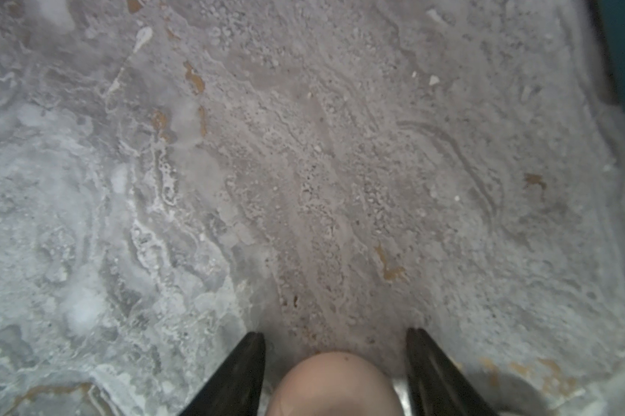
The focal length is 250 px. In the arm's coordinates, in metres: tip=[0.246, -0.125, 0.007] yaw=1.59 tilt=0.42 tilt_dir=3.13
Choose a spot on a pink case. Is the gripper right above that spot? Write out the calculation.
Pink case: at (334, 386)
Where the gripper would land: (335, 339)
Error right in the image ≈ 0.000 m
Error up in the image ≈ -0.004 m
Image right, in the arm's axes = (cos(yaw), sin(yaw)) = (cos(1.59), sin(1.59)) = (-0.019, 1.000)
Image up, in the arm's axes = (-sin(yaw), cos(yaw)) = (-1.000, -0.019)
Move = error right × image right + error up × image up = 0.000 × (-0.019, 1.000) + (-0.004) × (-1.000, -0.019) = (0.004, 0.000) m
New position = tip + move = (0.246, -0.125) + (0.004, 0.000) = (0.250, -0.125) m
Length of the move = √(0.004² + 0.000²) = 0.004 m
Lined up (within 0.02 m)? 0.004 < 0.02, so yes
